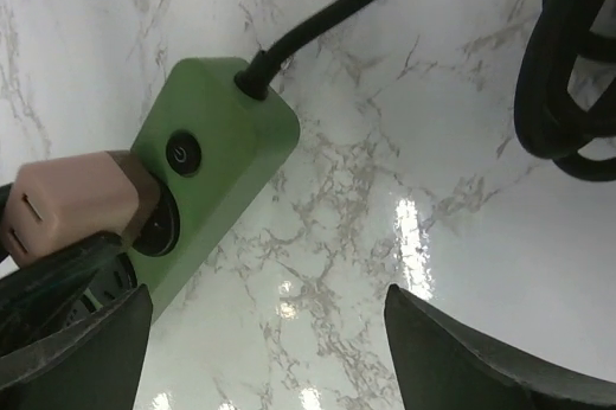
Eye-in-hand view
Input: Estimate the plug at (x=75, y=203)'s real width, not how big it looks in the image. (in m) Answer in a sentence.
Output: A grasp on the plug at (x=75, y=203) requires a jaw opening of about 0.028 metres.
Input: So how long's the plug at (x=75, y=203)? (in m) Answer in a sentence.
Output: Based on the photo, the length of the plug at (x=75, y=203) is estimated at 0.054 metres.
